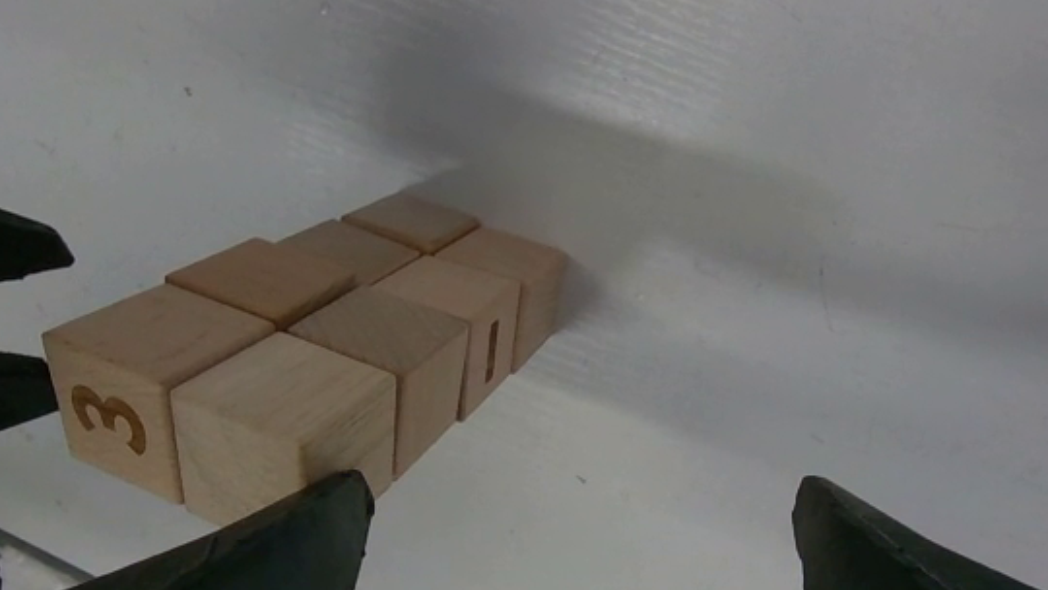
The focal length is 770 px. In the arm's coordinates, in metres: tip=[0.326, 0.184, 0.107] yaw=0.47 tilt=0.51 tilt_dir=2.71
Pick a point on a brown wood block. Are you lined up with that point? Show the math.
Brown wood block: pixel (526, 262)
Where the gripper would land: (695, 319)
Error right in the picture ≈ -0.045 m
Error up in the picture ≈ 0.019 m
Picture right, in the arm's axes = (cos(yaw), sin(yaw)) = (cos(0.47), sin(0.47)) = (0.892, 0.453)
Picture up, in the arm's axes = (-sin(yaw), cos(yaw)) = (-0.453, 0.892)
Move = error right × picture right + error up × picture up = -0.045 × (0.892, 0.453) + 0.019 × (-0.453, 0.892) = (-0.049, -0.003) m
New position = tip + move = (0.326, 0.184) + (-0.049, -0.003) = (0.277, 0.181) m
Distance to move = √((-0.049)² + (-0.003)²) = 0.049 m
Lined up (within 0.02 m)? 0.049 ≥ 0.02, so no
